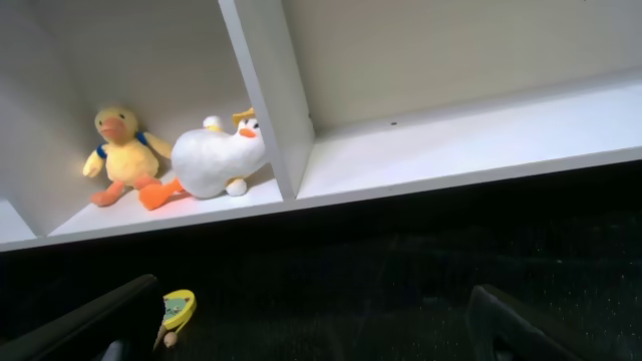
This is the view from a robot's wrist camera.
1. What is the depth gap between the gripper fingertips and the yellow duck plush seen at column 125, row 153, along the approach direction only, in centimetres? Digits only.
32.6
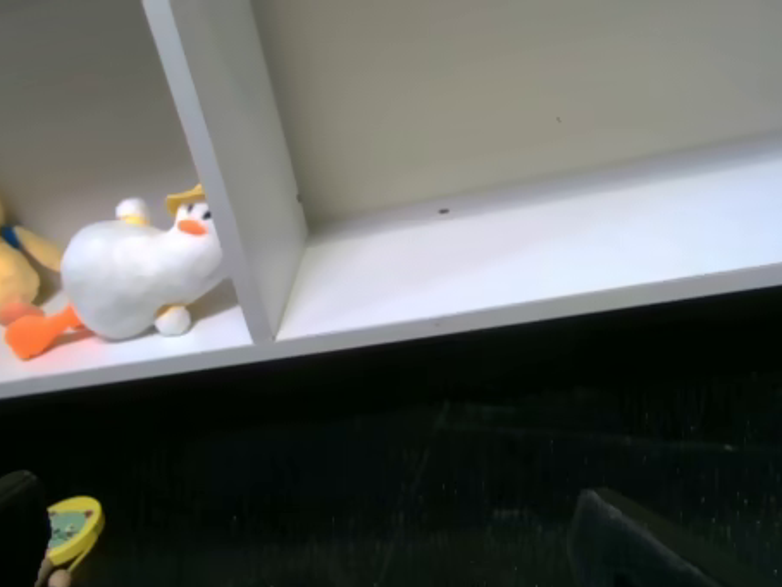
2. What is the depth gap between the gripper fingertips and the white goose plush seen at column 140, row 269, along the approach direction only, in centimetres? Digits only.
23.8
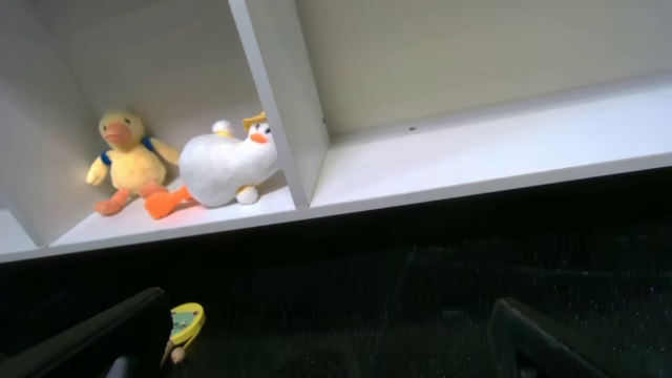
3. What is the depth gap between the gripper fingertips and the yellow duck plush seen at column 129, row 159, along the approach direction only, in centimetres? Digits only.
32.7
